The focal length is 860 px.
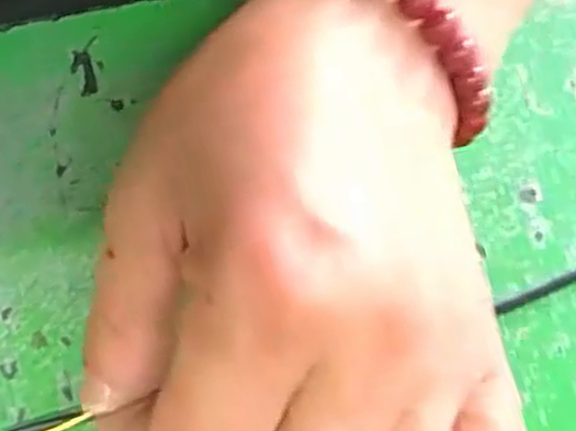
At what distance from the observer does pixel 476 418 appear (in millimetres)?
180

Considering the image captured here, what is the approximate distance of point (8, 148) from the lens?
23.9 cm

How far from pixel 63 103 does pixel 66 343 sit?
0.071 m

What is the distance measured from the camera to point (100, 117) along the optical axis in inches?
9.74

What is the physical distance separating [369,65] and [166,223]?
0.054 meters

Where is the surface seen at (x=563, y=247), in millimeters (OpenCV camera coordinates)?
(77, 9, 256)

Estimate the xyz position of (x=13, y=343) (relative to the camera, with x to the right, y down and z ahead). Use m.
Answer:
(-0.073, 0.034, 0.223)

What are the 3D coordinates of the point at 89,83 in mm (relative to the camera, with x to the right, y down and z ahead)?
(-60, -40, 250)

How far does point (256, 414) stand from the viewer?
15.4 cm

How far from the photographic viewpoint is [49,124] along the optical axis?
24.4cm

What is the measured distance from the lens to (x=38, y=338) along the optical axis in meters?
0.225

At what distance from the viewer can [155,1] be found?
264mm

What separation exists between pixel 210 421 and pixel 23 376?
87mm

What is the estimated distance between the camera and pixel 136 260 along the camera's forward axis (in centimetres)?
18.0

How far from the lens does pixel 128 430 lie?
0.174m
